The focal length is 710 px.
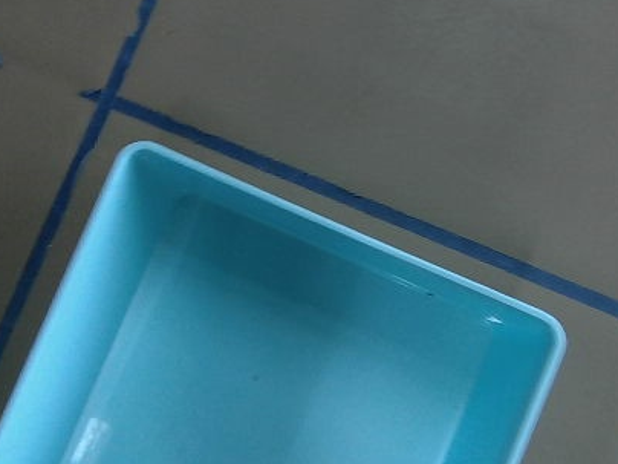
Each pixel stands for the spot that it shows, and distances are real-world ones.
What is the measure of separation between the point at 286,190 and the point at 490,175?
0.14 metres

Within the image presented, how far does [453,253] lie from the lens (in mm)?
466

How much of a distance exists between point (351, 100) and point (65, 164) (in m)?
0.20

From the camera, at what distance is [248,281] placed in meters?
0.47

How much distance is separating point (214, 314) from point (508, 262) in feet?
0.65

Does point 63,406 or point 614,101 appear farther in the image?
point 614,101

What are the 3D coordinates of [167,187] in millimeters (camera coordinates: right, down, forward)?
(-88, -28, 443)

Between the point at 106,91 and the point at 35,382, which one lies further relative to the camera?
the point at 106,91

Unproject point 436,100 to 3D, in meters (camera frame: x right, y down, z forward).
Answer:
(0.086, -0.088, 0.475)

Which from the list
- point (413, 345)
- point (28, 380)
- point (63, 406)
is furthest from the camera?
point (413, 345)

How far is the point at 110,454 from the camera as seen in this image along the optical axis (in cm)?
46.1

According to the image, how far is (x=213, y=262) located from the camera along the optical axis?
0.47 metres

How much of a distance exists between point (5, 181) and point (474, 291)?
320 millimetres

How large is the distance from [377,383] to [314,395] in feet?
0.14

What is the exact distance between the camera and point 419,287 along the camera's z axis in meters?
0.45

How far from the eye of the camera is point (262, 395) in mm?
459

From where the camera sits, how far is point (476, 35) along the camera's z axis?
0.48m

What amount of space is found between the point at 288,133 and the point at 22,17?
19.9cm

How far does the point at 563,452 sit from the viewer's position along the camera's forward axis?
1.487 ft

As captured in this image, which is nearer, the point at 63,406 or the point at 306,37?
the point at 63,406

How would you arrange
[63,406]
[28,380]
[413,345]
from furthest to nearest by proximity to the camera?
[413,345]
[63,406]
[28,380]

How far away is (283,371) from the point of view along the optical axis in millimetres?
460

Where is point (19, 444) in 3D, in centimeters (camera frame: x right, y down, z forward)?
(-15.9, 11.7, 38.9)
